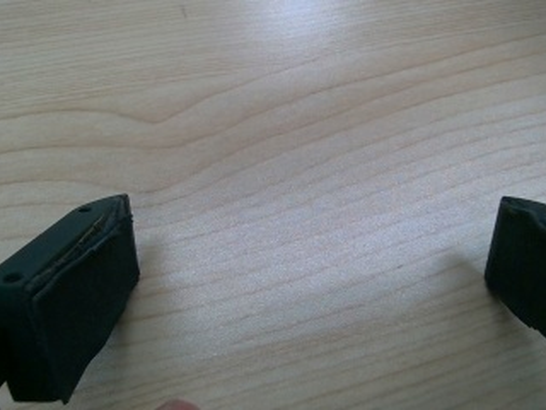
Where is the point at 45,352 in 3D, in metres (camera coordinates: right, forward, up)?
(-0.036, 0.057, -0.023)

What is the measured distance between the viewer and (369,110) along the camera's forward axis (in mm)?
120

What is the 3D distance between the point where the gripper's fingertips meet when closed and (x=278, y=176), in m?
0.01

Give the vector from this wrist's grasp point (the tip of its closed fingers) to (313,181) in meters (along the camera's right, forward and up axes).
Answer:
(0.002, -0.002, 0.009)

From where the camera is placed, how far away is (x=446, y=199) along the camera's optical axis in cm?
10.7

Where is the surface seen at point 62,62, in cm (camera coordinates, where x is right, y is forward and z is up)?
(-7.4, 13.0, 5.0)

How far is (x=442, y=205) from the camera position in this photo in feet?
0.35

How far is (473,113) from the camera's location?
0.12 m

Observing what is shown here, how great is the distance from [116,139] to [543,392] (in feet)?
0.44

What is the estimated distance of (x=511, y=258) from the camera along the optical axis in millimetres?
75

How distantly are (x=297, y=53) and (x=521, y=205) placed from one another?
0.09 metres

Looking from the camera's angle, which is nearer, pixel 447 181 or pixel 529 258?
pixel 529 258

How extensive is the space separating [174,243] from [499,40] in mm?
133

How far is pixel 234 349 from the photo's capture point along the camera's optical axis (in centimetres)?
9.1

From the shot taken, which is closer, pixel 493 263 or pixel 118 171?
pixel 493 263

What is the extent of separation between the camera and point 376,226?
0.341 ft

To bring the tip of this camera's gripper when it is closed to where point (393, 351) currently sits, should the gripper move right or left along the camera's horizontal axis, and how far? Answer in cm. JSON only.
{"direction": "right", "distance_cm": 2.0}

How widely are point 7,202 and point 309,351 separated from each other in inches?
3.78

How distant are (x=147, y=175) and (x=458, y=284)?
0.09m

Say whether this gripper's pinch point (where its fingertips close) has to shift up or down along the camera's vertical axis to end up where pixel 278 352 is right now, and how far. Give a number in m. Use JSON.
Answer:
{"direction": "down", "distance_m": 0.034}

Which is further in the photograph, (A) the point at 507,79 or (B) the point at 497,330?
(A) the point at 507,79

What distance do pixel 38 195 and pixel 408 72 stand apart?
125 mm

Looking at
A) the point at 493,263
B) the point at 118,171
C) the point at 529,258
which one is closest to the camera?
the point at 529,258

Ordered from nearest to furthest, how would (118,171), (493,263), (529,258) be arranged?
(529,258)
(493,263)
(118,171)

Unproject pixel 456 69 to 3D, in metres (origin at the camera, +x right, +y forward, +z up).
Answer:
(0.063, 0.127, 0.047)

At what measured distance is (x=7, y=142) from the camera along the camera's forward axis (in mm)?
116

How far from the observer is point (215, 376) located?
89 mm
